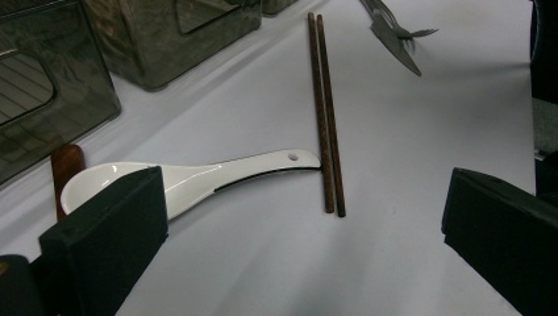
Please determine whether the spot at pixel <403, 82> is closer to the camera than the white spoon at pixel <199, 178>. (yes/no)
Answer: No.
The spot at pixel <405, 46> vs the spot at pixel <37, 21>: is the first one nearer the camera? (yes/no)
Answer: No.
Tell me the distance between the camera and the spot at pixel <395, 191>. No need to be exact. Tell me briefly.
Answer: Approximately 7 inches.
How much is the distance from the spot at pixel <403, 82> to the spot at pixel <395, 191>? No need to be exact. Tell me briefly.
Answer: About 5 inches.
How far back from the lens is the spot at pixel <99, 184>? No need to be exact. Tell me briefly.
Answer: 5 inches or so.
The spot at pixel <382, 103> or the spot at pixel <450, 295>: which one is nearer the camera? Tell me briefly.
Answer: I'd say the spot at pixel <450, 295>.
